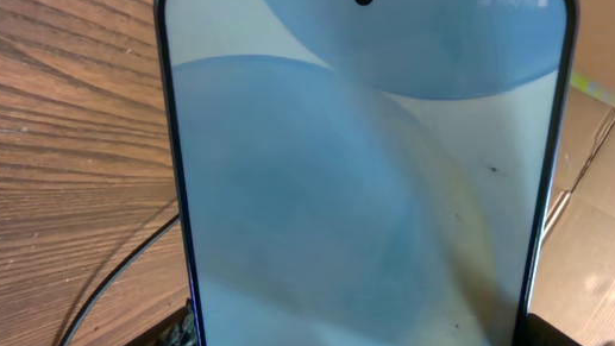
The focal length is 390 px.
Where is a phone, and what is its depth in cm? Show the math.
Location: (364, 92)
Opposite edges: (179, 191), (547, 191)
Span in pixels = 547 − 179 = 368 px
Real span ≈ 7.6 cm
Depth = focal length × real span / span in pixels = 390 × 7.6 / 368 = 8.1 cm
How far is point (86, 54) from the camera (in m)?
0.156
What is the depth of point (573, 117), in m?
0.890
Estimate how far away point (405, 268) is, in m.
0.083
